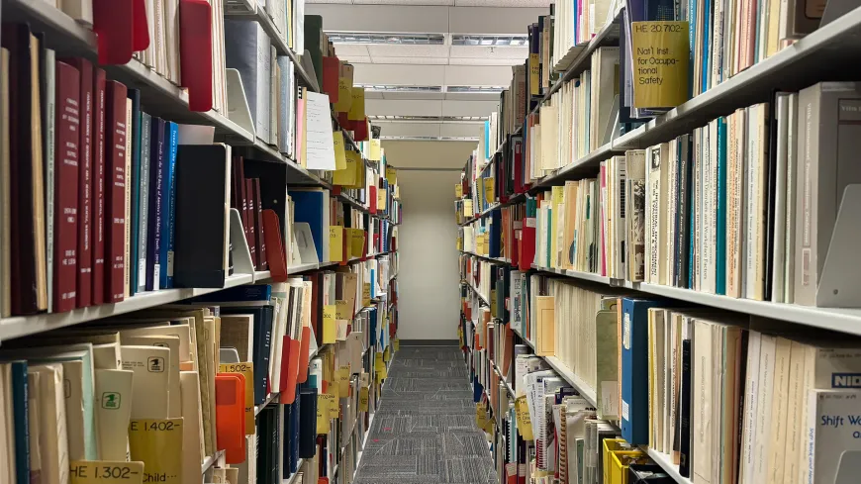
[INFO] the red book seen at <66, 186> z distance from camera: 111 cm
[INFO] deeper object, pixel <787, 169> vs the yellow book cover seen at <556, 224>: the yellow book cover seen at <556, 224>
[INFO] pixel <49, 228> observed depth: 109 cm
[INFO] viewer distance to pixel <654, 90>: 148 cm
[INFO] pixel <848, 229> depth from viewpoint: 112 cm
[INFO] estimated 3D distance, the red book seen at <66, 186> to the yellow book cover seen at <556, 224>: 138 cm
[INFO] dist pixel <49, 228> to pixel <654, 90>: 96 cm
